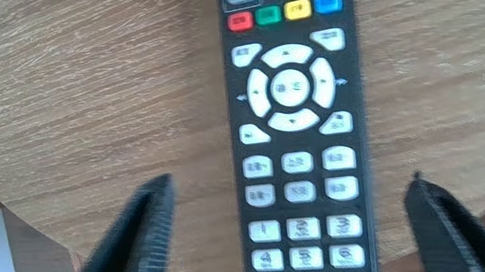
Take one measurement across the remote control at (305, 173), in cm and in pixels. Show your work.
Physical span ≈ 5.0 cm
Edges: (236, 180), (367, 167)
Span in the image = √((367 - 236)² + (180 - 167)²) = 132 px
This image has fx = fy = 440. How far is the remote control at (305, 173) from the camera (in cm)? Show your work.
Distance from the camera = focal length · physical span / span in the image = 440 · 5.0 / 132 = 16.7 cm
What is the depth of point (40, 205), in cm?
22.3
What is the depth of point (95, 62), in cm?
20.5
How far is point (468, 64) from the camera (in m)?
0.160
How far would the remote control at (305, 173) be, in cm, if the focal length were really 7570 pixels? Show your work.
Distance from the camera = focal length · physical span / span in the image = 7570 · 5.0 / 132 = 286.7 cm
